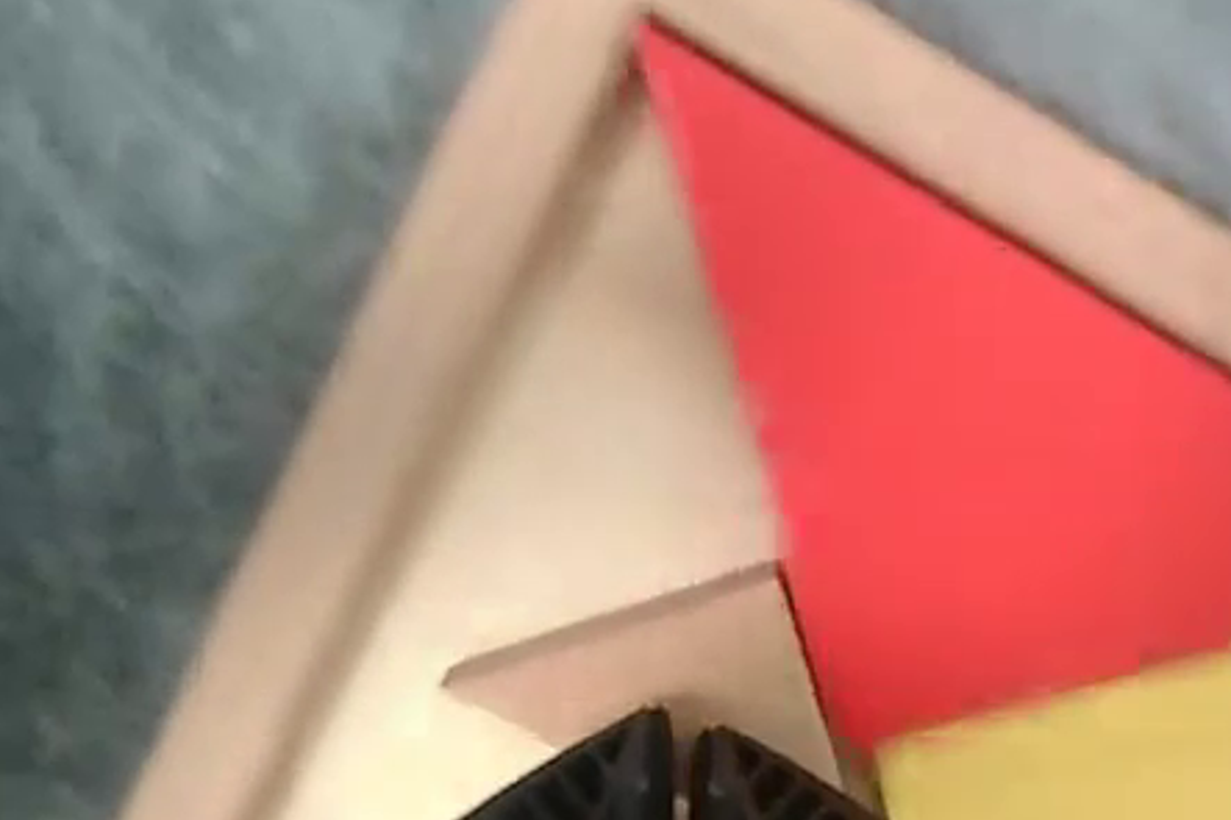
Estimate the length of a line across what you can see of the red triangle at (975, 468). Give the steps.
True size ~ 4.7 cm
Endpoints: (828, 713), (1085, 287)
Apparent size = sqrt((1085 - 828)**2 + (713 - 287)**2) = 498 px
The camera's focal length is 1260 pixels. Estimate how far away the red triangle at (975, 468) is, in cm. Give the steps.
Distance from the camera = focal length * true size / apparent size = 1260 * 4.7 / 498 = 11.9 cm
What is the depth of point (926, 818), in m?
0.126
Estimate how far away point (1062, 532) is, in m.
0.120
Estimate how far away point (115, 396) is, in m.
0.121
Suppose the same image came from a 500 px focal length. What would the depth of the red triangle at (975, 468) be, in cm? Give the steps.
Distance from the camera = focal length * true size / apparent size = 500 * 4.7 / 498 = 4.7 cm
